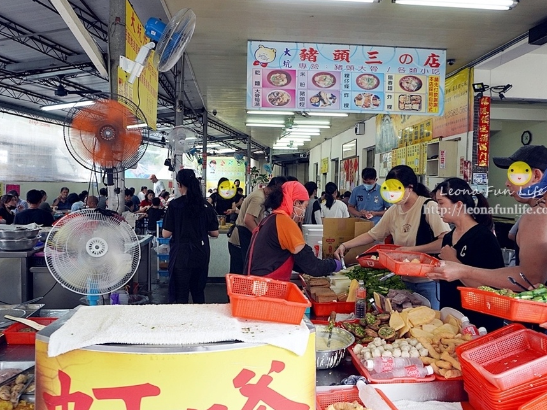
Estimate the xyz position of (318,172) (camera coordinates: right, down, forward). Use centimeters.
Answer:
(218, -155, 2083)

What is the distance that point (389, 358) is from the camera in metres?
2.15

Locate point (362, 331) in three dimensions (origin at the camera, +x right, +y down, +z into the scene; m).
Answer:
(0.52, 0.73, 2.52)

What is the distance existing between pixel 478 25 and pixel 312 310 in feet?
14.3

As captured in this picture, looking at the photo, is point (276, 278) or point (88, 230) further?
point (276, 278)

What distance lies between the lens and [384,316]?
263cm

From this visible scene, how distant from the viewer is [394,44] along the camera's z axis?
6.01 m

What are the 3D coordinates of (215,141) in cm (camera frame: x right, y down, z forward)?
(-296, -324, 2215)

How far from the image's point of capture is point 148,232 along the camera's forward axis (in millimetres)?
7980

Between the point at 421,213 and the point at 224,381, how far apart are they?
2.88 m

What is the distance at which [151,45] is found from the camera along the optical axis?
3.41 meters

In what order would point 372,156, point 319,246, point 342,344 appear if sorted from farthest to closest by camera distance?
point 372,156
point 319,246
point 342,344

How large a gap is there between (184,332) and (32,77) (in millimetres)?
11508

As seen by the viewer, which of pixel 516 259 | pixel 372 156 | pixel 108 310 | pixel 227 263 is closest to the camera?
pixel 108 310

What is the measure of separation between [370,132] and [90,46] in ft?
32.2

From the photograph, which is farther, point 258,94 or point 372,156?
point 372,156

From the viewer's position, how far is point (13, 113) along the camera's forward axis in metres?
14.8

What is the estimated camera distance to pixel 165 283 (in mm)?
7547

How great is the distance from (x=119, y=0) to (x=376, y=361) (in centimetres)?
333

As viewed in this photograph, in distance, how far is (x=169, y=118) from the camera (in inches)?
664

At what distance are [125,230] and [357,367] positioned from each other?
1460 millimetres

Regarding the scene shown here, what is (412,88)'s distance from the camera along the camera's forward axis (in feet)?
19.6

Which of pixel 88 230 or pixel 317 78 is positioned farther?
pixel 317 78
